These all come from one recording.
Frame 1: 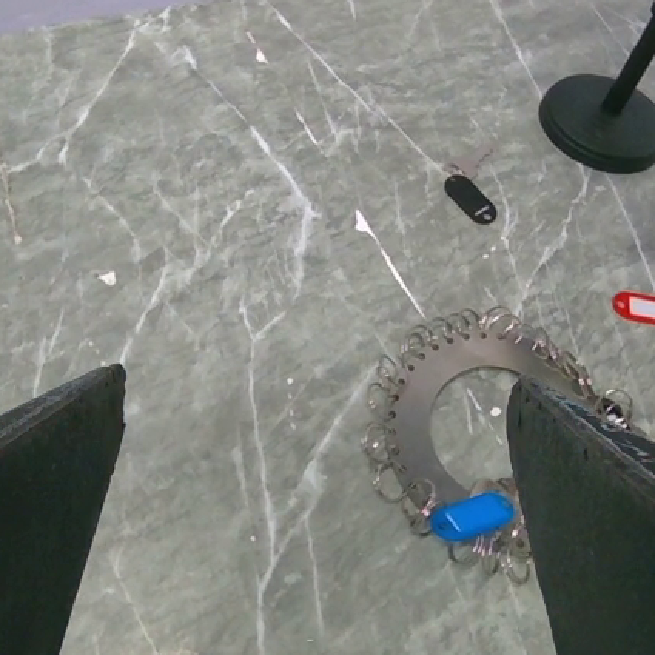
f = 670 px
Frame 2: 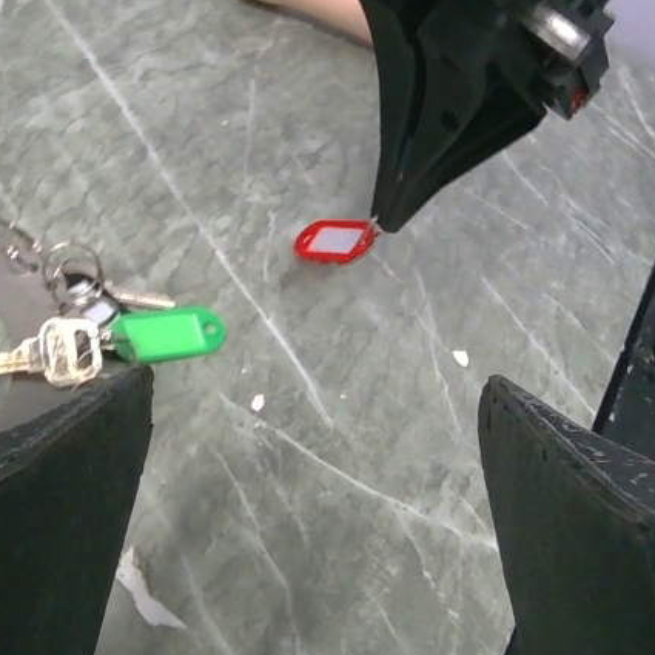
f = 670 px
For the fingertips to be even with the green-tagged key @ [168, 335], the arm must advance three inches.
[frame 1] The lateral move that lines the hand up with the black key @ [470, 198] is four inches right.
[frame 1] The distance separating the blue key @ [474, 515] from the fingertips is nine inches.
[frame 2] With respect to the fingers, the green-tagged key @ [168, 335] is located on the left.
